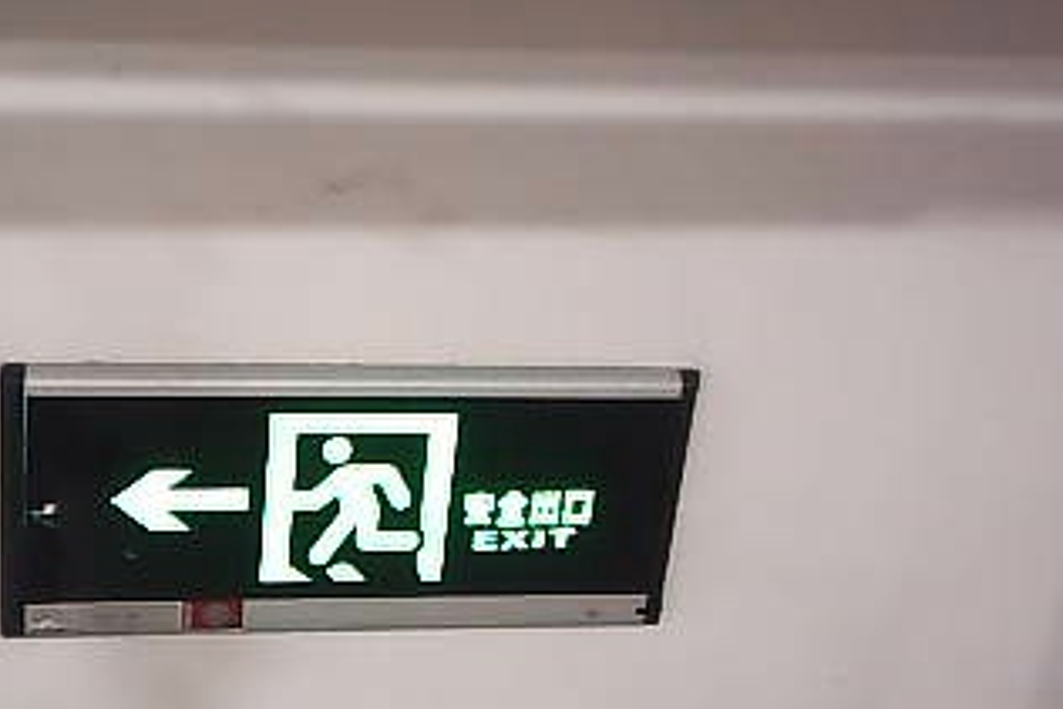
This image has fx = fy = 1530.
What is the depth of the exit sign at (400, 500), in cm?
83.5
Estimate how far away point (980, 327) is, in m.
0.807
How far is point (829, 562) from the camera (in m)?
0.865
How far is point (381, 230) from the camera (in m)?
0.761
